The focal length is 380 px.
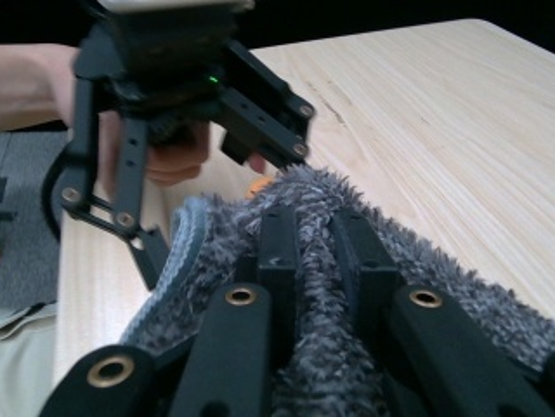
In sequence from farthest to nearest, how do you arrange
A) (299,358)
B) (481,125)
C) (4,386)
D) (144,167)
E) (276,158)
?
1. (481,125)
2. (4,386)
3. (276,158)
4. (144,167)
5. (299,358)

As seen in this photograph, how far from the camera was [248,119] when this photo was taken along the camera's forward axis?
0.18 m

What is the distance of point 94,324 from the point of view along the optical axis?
0.23 meters

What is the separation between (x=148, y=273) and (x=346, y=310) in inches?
3.79

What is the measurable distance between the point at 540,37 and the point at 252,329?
62.38 inches

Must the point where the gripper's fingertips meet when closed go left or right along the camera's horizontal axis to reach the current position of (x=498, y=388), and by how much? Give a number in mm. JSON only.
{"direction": "right", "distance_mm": 21}

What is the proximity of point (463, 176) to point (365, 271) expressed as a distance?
0.30m

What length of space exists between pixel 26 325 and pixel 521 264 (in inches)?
15.25

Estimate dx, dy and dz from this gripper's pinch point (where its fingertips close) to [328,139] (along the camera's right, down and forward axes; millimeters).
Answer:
(42, -72, 252)

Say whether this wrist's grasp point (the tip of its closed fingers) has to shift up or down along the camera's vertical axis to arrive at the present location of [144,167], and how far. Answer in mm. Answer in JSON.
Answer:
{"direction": "up", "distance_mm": 24}

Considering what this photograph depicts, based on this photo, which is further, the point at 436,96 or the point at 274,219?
the point at 436,96

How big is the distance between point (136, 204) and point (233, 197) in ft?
0.51

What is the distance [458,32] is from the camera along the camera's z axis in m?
0.56

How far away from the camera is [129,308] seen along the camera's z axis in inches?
9.32

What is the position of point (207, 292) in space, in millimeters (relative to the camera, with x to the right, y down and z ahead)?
(-16, 19, 87)

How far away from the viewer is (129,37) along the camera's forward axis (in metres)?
0.14

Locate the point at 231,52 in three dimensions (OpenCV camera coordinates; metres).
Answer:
(-0.023, -0.076, 0.185)

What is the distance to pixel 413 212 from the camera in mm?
295

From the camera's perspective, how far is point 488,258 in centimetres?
26.5

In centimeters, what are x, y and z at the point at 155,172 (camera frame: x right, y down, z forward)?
(-7.3, -2.1, 22.5)

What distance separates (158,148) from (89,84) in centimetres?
5.4

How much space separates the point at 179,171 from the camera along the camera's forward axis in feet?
0.74

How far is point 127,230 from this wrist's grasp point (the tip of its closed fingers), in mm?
78

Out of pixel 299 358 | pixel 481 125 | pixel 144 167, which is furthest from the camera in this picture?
pixel 481 125

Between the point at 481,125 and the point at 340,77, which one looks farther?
the point at 340,77

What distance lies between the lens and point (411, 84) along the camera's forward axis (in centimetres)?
44.4

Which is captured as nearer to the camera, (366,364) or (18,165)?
(366,364)
